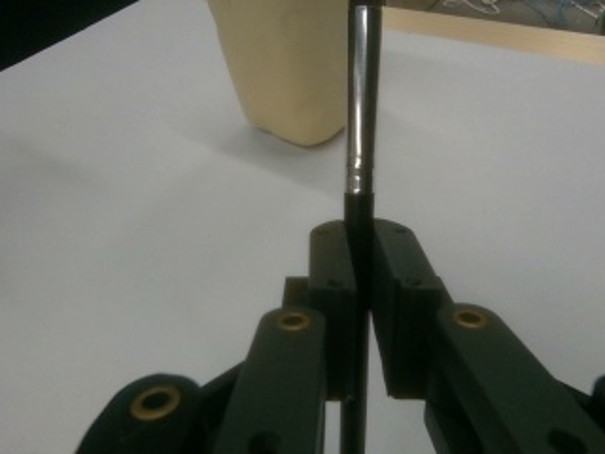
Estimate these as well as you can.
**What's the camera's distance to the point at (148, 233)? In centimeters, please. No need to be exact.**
approx. 27 centimeters

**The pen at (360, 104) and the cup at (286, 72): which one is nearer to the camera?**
the pen

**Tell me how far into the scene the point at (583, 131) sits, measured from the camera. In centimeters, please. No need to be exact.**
approx. 26 centimeters

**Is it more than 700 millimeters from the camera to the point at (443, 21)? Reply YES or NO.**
NO

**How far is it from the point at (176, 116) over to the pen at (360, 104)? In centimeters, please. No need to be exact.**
approx. 31 centimeters

